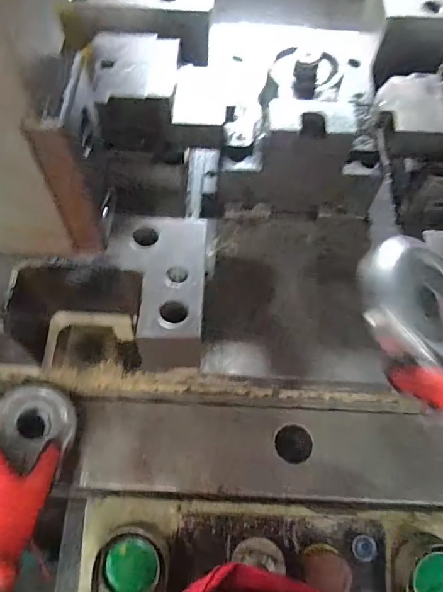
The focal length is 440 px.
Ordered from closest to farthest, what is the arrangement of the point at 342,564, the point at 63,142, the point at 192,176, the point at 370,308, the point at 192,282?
the point at 63,142
the point at 370,308
the point at 192,282
the point at 342,564
the point at 192,176

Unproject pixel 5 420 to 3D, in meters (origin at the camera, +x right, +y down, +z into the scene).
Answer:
(-0.256, 0.148, 0.498)

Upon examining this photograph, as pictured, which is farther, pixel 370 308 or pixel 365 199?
pixel 365 199

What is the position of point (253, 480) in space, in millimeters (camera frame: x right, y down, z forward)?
(40, 239, 552)

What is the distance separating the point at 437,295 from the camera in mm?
340

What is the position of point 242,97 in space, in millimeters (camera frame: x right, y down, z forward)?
(25, -251, 580)

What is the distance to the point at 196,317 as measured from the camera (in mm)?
397

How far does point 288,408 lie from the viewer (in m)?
0.562

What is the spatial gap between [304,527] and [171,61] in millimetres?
572

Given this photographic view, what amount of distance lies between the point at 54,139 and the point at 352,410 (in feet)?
1.610

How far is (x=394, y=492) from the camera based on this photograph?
0.544 metres

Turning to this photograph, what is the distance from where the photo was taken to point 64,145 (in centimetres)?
21.1

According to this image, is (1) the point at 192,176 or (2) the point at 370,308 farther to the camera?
(1) the point at 192,176

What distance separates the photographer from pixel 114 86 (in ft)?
1.545

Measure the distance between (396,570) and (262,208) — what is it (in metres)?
0.476

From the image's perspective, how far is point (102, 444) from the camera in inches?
21.90

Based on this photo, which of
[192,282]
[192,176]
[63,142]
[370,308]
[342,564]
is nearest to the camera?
[63,142]

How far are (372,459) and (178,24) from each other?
62.4 cm

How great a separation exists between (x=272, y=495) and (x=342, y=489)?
0.293 feet

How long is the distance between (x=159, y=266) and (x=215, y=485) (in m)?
0.302

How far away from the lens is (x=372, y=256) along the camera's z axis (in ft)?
1.090

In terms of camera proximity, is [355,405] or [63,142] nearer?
[63,142]

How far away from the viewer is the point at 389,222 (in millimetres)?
585
